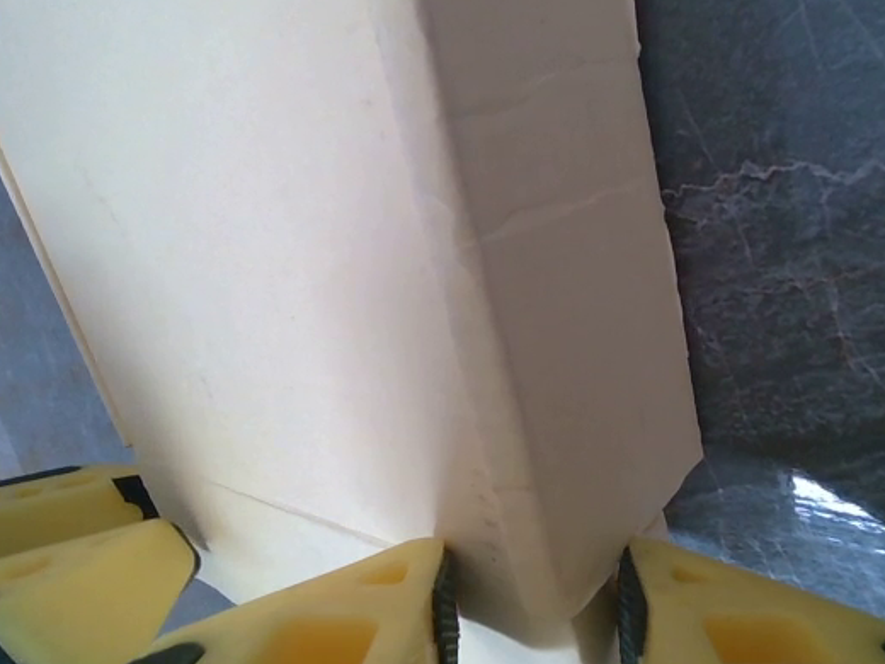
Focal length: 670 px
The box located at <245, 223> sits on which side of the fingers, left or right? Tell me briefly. I'm going with left.
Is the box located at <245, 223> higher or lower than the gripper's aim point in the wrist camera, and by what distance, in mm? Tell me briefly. Jog 44 mm up.
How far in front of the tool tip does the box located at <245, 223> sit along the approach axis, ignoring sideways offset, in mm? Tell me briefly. 21 mm in the pointing direction.
